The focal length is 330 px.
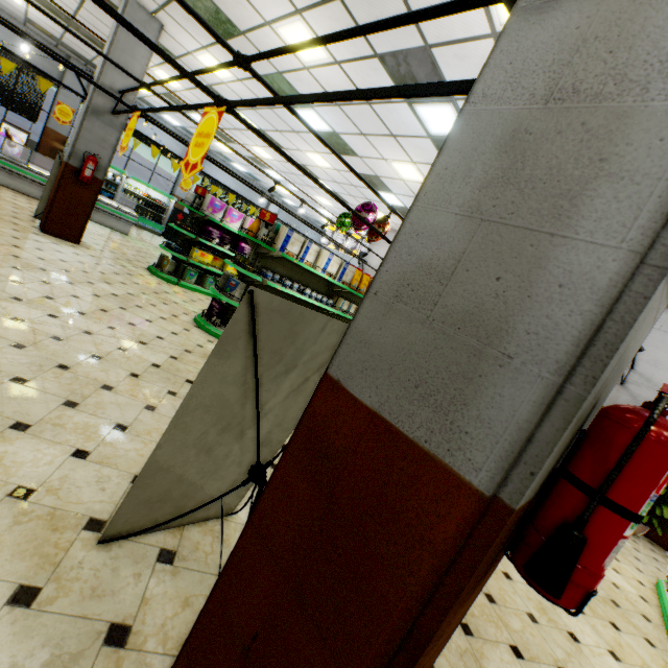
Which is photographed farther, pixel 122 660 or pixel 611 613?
pixel 611 613

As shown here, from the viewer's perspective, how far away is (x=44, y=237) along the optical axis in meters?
6.87

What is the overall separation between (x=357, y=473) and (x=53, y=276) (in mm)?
6187

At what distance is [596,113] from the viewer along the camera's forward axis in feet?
2.62

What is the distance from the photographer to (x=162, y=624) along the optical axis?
1.63 meters

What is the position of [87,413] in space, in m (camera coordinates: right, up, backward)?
(-2.01, -0.65, -2.72)

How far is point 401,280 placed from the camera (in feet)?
3.43

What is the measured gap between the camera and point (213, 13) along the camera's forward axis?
5715mm

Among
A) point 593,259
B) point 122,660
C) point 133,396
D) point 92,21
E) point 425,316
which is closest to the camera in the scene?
point 593,259

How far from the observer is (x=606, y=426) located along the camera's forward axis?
0.88 m

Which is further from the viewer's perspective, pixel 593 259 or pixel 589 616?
pixel 589 616

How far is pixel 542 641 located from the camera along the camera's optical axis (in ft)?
9.16

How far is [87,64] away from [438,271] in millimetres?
18370

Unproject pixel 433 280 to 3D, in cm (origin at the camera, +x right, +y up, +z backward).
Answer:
(29, 16, -98)

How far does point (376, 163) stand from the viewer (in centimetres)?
838

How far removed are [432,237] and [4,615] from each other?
2256 millimetres

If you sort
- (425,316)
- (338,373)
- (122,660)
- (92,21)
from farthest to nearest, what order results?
(92,21), (122,660), (338,373), (425,316)

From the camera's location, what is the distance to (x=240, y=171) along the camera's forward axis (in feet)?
60.4

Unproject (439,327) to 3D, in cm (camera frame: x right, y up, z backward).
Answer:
(30, 2, -93)

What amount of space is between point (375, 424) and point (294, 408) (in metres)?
1.18

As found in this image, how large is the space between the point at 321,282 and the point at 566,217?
280 inches

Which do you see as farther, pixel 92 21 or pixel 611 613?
pixel 92 21

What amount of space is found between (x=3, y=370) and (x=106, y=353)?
1.04 meters
